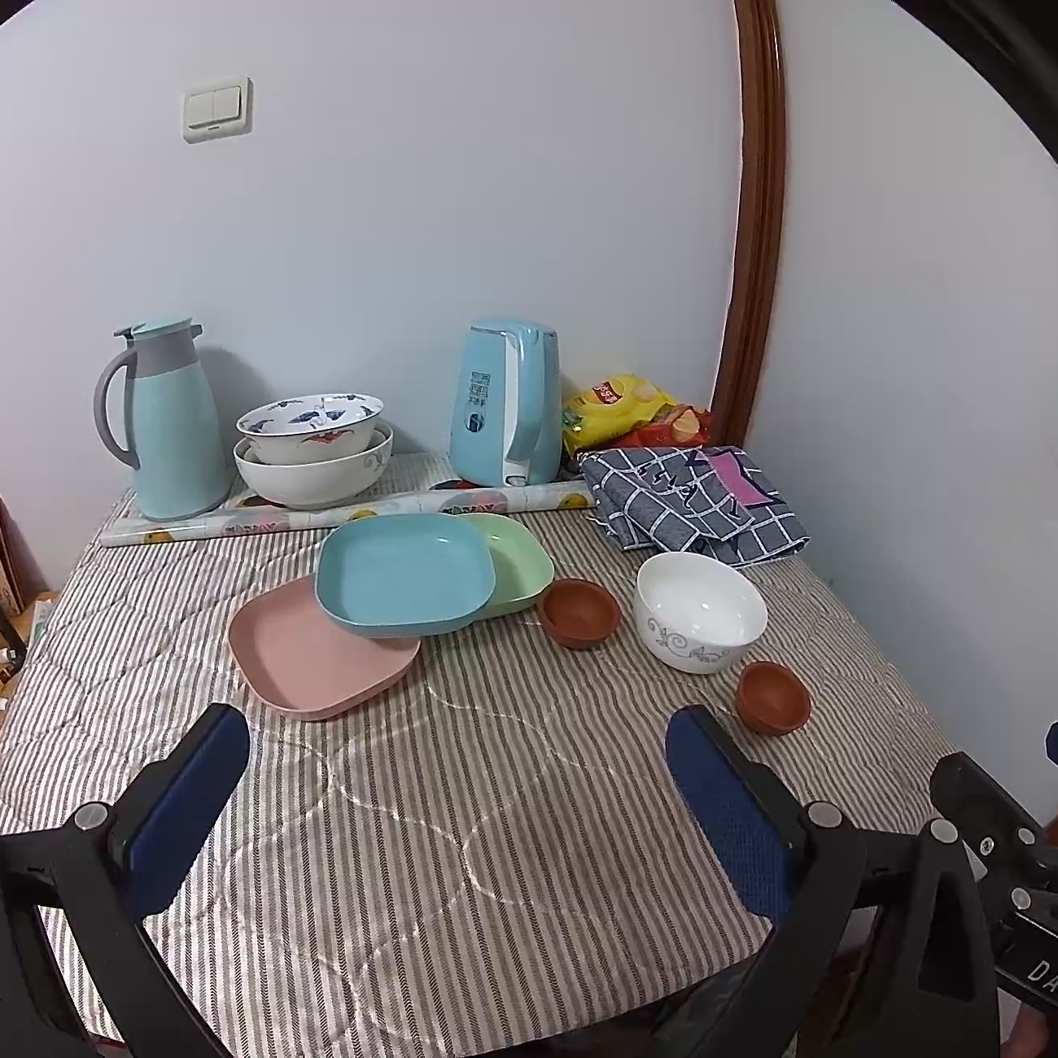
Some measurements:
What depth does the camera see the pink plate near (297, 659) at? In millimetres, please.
388
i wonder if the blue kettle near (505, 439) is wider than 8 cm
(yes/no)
Yes
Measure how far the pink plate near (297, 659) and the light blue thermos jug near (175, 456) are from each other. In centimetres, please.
31
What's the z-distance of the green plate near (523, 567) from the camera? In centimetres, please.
49
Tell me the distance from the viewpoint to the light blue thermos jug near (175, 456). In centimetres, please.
51
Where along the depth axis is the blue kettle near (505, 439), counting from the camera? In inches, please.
23
